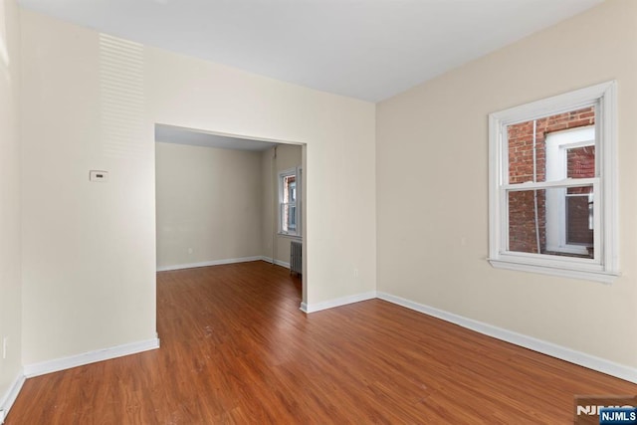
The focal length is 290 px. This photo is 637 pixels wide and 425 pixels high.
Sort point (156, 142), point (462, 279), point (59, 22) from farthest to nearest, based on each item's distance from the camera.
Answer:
point (156, 142), point (462, 279), point (59, 22)

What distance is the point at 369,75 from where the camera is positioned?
3.54m

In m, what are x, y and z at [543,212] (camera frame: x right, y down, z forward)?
(2.20, 0.00, 2.82)

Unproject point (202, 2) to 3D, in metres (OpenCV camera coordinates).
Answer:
(-0.91, -1.65, 2.27)

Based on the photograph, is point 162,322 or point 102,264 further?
point 162,322

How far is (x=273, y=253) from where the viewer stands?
24.0 ft

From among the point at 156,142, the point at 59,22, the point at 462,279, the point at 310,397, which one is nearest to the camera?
the point at 310,397

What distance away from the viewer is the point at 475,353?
8.89 ft

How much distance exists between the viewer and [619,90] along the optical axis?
89.6 inches

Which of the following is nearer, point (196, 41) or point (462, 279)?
point (196, 41)

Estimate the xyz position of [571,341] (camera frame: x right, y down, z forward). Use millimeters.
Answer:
(2216, 1132, 2533)

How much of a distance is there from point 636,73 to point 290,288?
4.70 m

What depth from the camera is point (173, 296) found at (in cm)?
454

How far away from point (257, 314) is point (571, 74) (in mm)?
4110

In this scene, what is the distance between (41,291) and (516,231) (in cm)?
443

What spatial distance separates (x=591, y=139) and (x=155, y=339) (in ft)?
14.5

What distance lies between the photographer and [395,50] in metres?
2.97

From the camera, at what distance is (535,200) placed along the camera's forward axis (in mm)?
2867

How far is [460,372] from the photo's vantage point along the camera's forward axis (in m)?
2.40

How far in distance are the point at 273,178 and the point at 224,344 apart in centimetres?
492

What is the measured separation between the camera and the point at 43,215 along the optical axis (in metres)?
2.42

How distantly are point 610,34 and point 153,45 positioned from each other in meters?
3.99
